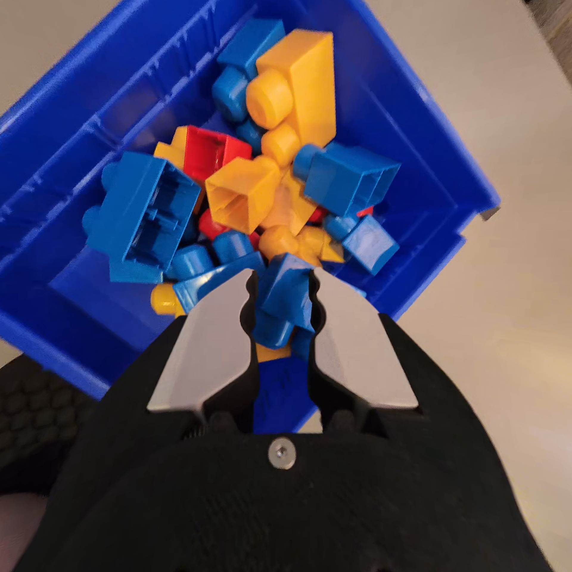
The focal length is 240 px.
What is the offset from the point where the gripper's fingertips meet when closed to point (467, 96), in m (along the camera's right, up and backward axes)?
(0.193, 0.193, -0.108)

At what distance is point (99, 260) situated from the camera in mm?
208

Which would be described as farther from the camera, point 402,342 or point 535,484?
point 535,484

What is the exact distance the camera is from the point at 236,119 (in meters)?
0.175

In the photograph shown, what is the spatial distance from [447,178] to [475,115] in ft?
0.552

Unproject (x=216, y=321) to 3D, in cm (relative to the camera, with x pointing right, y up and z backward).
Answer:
(-2.7, -1.3, -9.1)

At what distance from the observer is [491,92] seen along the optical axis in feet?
0.846

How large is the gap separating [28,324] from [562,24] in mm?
2040

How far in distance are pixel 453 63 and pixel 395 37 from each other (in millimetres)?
69

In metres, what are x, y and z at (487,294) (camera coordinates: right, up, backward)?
(0.242, -0.011, -0.288)

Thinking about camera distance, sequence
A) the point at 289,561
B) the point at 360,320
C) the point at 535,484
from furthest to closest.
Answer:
the point at 535,484 > the point at 360,320 > the point at 289,561

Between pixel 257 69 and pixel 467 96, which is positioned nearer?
pixel 257 69

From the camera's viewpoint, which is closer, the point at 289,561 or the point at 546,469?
the point at 289,561

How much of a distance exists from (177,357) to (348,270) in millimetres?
177

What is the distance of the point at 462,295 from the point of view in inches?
11.09

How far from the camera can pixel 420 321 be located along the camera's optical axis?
27.6 cm

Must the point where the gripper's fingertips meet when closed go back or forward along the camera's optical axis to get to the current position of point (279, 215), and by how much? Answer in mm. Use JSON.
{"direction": "forward", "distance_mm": 51}

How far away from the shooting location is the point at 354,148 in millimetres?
186

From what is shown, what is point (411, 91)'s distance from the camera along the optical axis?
14.1 centimetres

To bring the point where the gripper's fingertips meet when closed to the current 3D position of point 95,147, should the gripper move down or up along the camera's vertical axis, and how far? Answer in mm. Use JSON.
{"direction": "up", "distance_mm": 77}

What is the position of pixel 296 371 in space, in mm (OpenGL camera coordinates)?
(8, -65, -184)

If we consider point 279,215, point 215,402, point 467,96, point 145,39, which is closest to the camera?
point 215,402

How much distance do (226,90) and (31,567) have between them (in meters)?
0.212

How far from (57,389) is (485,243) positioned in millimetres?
450

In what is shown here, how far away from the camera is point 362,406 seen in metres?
0.064

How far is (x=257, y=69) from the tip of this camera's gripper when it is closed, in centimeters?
13.4

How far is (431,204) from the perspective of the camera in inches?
7.55
